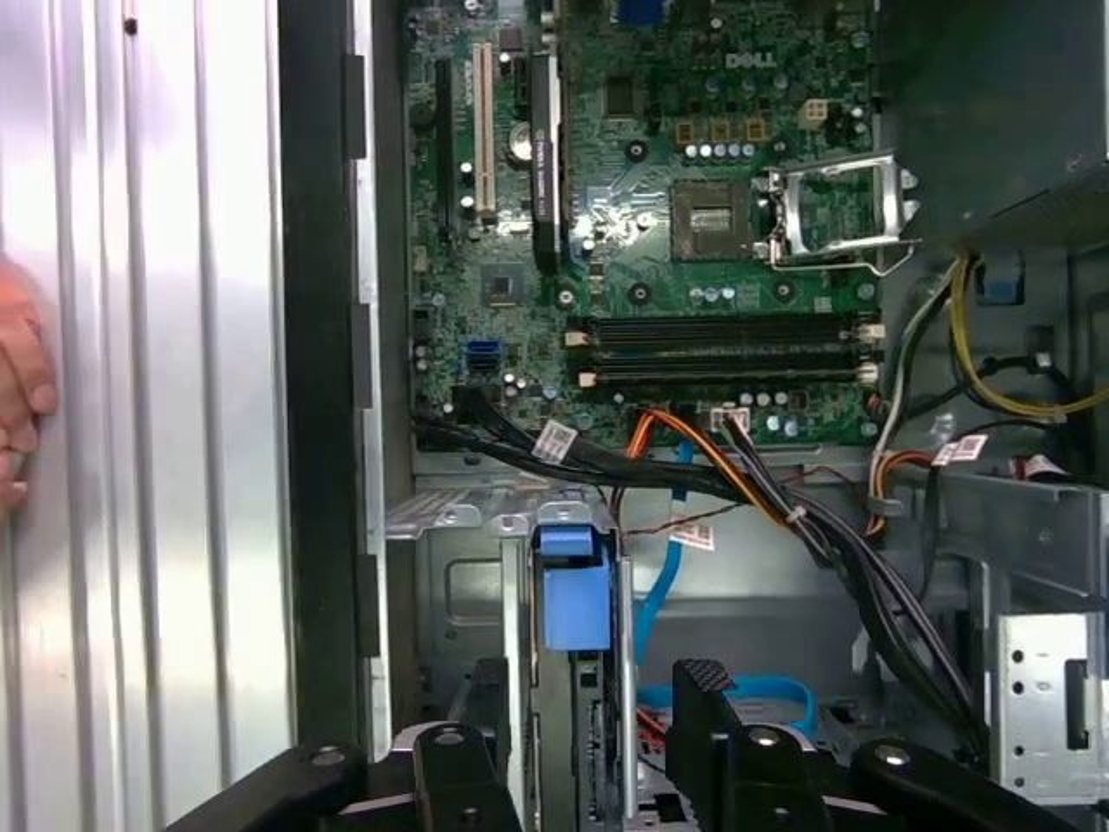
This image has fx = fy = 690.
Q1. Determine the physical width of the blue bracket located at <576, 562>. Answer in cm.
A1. 2.2 cm

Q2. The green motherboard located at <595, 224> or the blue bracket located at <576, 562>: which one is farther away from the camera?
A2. the green motherboard

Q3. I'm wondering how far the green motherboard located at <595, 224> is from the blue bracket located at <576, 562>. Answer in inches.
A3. 7.9 in

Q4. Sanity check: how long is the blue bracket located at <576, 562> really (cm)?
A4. 4.1 cm

